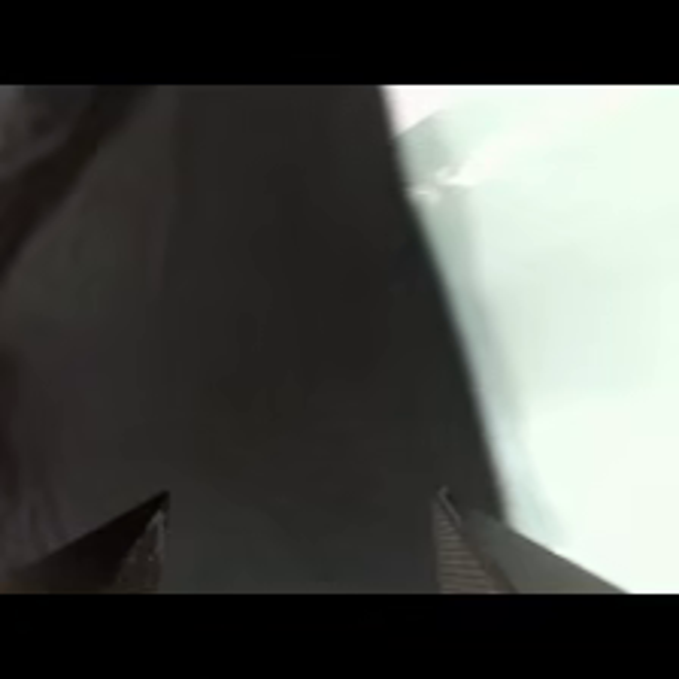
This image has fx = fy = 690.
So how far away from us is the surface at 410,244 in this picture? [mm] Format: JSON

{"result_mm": 214}

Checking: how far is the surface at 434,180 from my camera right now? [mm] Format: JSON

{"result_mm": 208}

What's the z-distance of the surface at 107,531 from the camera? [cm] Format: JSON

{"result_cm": 16}

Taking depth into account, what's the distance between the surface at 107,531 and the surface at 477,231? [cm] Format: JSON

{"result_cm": 13}

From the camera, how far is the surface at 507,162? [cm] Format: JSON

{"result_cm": 19}

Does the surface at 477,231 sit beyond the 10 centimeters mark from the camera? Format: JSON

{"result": true}

